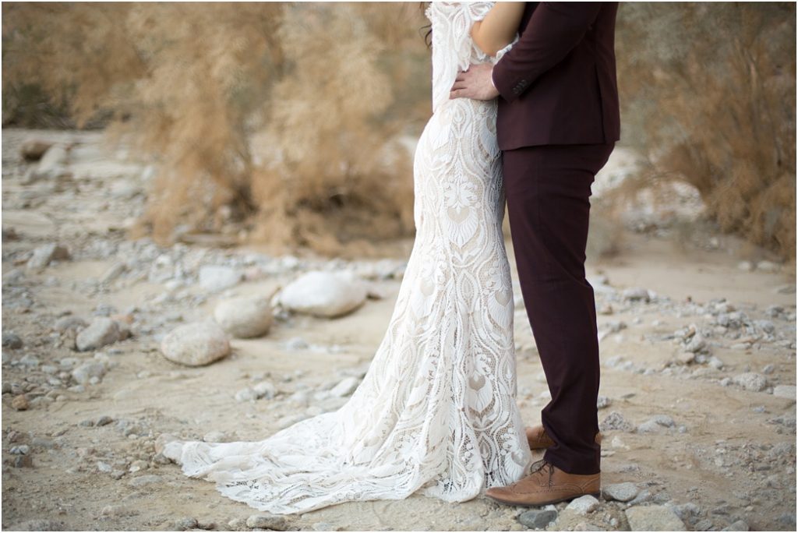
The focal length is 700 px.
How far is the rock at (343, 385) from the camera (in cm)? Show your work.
Edge pixels: (334, 397), (358, 377)
Real size ≈ 16.2 cm
Size in pixels = √((358 − 334)² + (397 − 377)²) = 31 px
Distance = focal length × real size / size in pixels = 700 × 16.2 / 31 = 365.8 cm
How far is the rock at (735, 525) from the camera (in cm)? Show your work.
Edge pixels: (720, 529), (750, 529)
Real size ≈ 9.3 cm
Size in pixels = 750 − 720 = 30 px
Distance = focal length × real size / size in pixels = 700 × 9.3 / 30 = 217.0 cm
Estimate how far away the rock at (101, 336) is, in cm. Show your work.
Edge pixels: (75, 343), (120, 325)
Real size ≈ 29.2 cm
Size in pixels = √((120 − 75)² + (343 − 325)²) = 48 px
Distance = focal length × real size / size in pixels = 700 × 29.2 / 48 = 425.8 cm
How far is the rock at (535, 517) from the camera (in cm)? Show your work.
Edge pixels: (517, 519), (557, 517)
Real size ≈ 13.2 cm
Size in pixels = √((557 − 517)² + (519 − 517)²) = 40 px
Distance = focal length × real size / size in pixels = 700 × 13.2 / 40 = 231.0 cm
